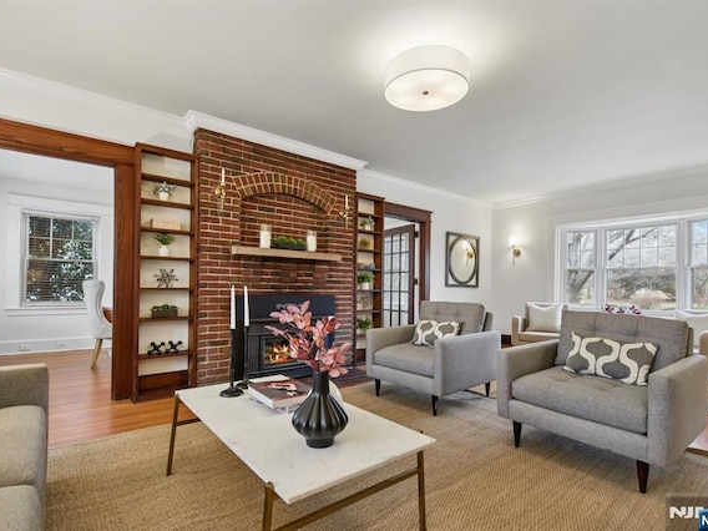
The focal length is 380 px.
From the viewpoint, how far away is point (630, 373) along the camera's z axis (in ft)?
7.75

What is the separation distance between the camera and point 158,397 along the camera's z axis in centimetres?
326

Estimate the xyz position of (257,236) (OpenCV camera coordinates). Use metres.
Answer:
(-1.00, -0.30, 3.89)

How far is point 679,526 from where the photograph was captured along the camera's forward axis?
1.70 meters

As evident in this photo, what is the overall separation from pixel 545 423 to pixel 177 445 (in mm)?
2268

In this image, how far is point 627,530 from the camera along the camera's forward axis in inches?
65.1

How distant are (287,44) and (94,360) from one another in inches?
166

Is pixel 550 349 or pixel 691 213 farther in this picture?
pixel 691 213

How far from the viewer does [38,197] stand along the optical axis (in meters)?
5.33

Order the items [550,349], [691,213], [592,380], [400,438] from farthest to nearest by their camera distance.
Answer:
[691,213]
[550,349]
[592,380]
[400,438]

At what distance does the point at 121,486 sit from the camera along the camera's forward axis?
6.14ft

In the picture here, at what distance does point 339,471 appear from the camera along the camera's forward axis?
1283 mm

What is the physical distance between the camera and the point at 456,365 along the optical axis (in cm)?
305

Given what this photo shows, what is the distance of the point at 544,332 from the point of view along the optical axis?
17.3 feet

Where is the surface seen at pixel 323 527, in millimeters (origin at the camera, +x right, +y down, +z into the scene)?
(-133, 1135, 1631)

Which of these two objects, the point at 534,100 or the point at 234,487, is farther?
the point at 534,100

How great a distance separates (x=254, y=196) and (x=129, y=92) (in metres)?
1.35

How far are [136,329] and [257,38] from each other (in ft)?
8.11

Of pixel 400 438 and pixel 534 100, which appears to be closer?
pixel 400 438

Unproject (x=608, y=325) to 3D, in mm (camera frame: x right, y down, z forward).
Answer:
(1776, 422, 2674)

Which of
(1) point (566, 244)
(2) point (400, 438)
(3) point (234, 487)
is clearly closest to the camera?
(2) point (400, 438)

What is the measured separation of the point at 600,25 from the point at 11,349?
723cm

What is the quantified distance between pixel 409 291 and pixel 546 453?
3566 mm
